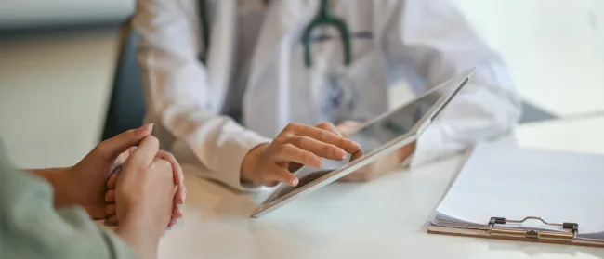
Give an estimate of the overall length of the tablet computer. (in mm)
Answer:
254 millimetres
Give me the depth of the tablet computer. (in mm)
Answer:
1046 millimetres
distance camera the clipboard metal clip
(in mm)
Answer:
968 millimetres
Distance, the clipboard metal clip at 532,232 to the tablet computer at 371,142? (in mm)
Answer:
181 millimetres
